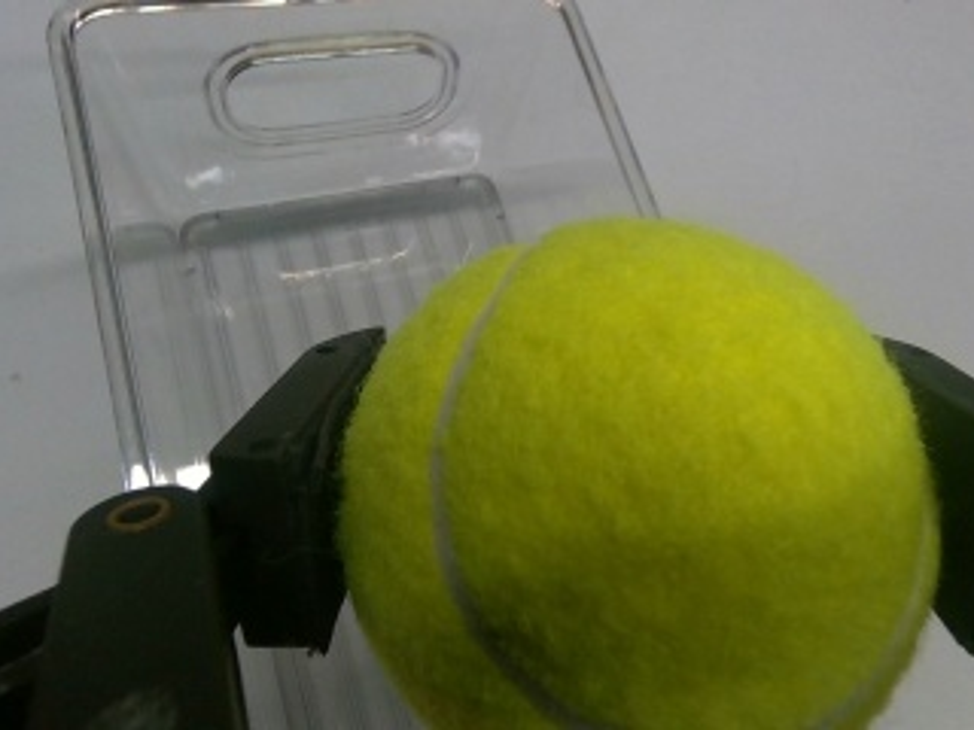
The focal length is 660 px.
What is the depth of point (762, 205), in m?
0.237
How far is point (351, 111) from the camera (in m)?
0.208
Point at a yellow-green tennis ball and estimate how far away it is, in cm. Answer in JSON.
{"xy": [637, 509], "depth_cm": 6.0}
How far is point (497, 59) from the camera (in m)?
0.229
